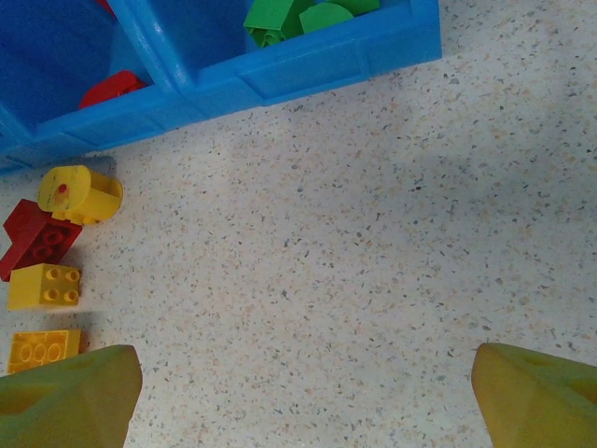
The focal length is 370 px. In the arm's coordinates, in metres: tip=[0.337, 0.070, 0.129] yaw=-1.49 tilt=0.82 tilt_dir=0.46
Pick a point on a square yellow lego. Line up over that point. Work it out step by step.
Square yellow lego: pixel (44, 285)
Where the gripper would land: (386, 349)
Error right in the picture ≈ -0.250 m
Error up in the picture ≈ 0.045 m
Picture right, in the arm's axes = (cos(yaw), sin(yaw)) = (cos(-1.49), sin(-1.49)) = (0.081, -0.997)
Picture up, in the arm's axes = (-sin(yaw), cos(yaw)) = (0.997, 0.081)
Move = error right × picture right + error up × picture up = -0.250 × (0.081, -0.997) + 0.045 × (0.997, 0.081) = (0.025, 0.253) m
Goal = tip + move = (0.337, 0.070) + (0.025, 0.253) = (0.362, 0.323) m
Distance to move = √(0.025² + 0.253²) = 0.254 m
Lined up before moving (within 0.02 m)? 0.254 ≥ 0.02, so no
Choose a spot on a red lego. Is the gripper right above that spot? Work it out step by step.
Red lego: pixel (123, 83)
Where the gripper would land: (386, 349)
Error right in the picture ≈ -0.182 m
Error up in the picture ≈ 0.198 m
Picture right, in the arm's axes = (cos(yaw), sin(yaw)) = (cos(-1.49), sin(-1.49)) = (0.081, -0.997)
Picture up, in the arm's axes = (-sin(yaw), cos(yaw)) = (0.997, 0.081)
Move = error right × picture right + error up × picture up = -0.182 × (0.081, -0.997) + 0.198 × (0.997, 0.081) = (0.183, 0.197) m
Goal = tip + move = (0.337, 0.070) + (0.183, 0.197) = (0.520, 0.267) m
Distance to move = √(0.183² + 0.197²) = 0.269 m
Lined up (within 0.02 m)? 0.269 ≥ 0.02, so no
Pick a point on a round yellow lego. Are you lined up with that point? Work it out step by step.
Round yellow lego: pixel (81, 196)
Where the gripper would land: (386, 349)
Error right in the picture ≈ -0.218 m
Error up in the picture ≈ 0.111 m
Picture right, in the arm's axes = (cos(yaw), sin(yaw)) = (cos(-1.49), sin(-1.49)) = (0.081, -0.997)
Picture up, in the arm's axes = (-sin(yaw), cos(yaw)) = (0.997, 0.081)
Move = error right × picture right + error up × picture up = -0.218 × (0.081, -0.997) + 0.111 × (0.997, 0.081) = (0.093, 0.226) m
Goal = tip + move = (0.337, 0.070) + (0.093, 0.226) = (0.430, 0.296) m
Distance to move = √(0.093² + 0.226²) = 0.244 m
Lined up (within 0.02 m)? 0.244 ≥ 0.02, so no
